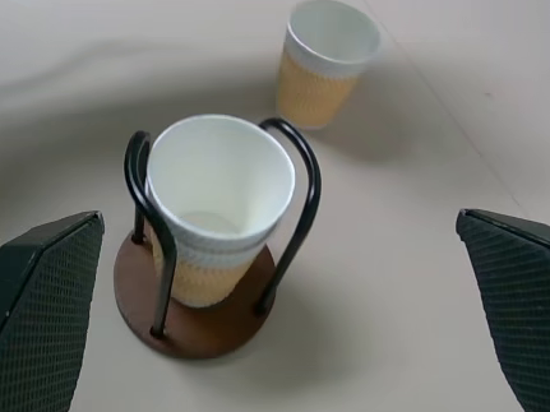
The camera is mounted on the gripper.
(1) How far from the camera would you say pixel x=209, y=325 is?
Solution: 30.7 cm.
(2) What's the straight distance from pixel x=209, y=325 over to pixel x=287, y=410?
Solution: 6.6 cm.
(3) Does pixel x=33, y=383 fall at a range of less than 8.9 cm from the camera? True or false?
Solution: True.
